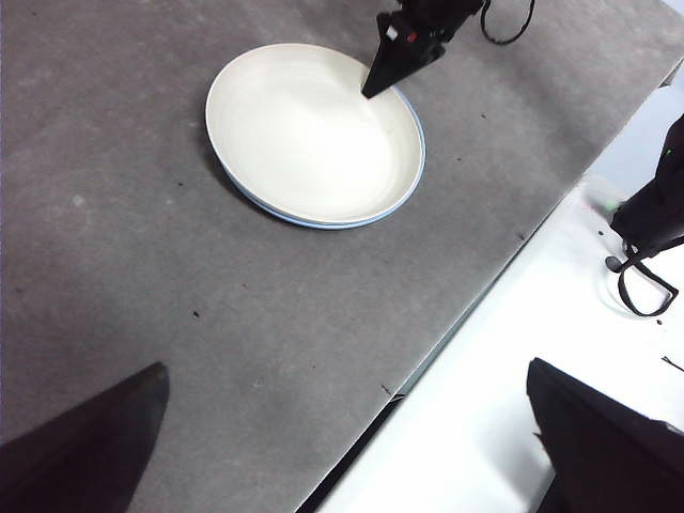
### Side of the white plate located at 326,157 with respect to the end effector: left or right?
left

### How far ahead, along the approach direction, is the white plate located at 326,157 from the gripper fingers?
approx. 368 mm

